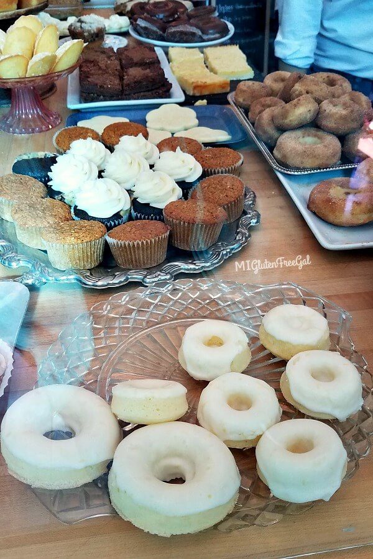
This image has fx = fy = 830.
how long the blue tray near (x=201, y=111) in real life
~252 mm.
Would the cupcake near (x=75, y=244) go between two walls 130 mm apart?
Yes.
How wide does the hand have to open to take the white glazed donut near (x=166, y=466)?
~97 mm.
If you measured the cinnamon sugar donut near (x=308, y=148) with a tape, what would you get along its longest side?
~82 mm.
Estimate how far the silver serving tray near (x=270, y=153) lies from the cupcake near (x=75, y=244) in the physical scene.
~312 mm.
